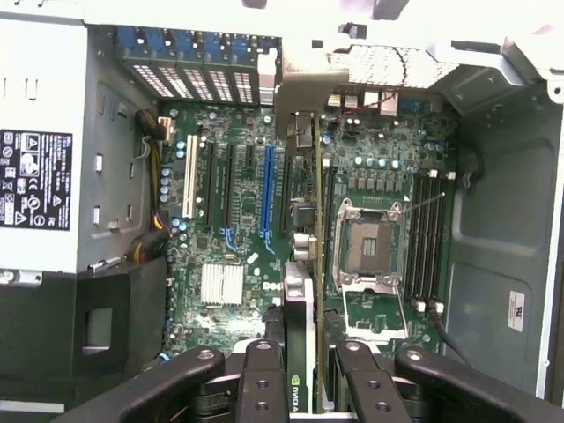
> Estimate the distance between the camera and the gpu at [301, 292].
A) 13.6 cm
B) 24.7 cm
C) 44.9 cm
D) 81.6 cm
A) 13.6 cm
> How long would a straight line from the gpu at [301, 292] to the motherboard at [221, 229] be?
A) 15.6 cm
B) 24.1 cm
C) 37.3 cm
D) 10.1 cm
B) 24.1 cm
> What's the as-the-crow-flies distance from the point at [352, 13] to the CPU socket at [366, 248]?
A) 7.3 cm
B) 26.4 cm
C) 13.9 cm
B) 26.4 cm
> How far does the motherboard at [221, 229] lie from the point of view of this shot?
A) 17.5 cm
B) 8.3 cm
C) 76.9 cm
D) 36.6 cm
D) 36.6 cm
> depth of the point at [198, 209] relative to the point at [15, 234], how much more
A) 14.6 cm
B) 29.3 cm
A) 14.6 cm
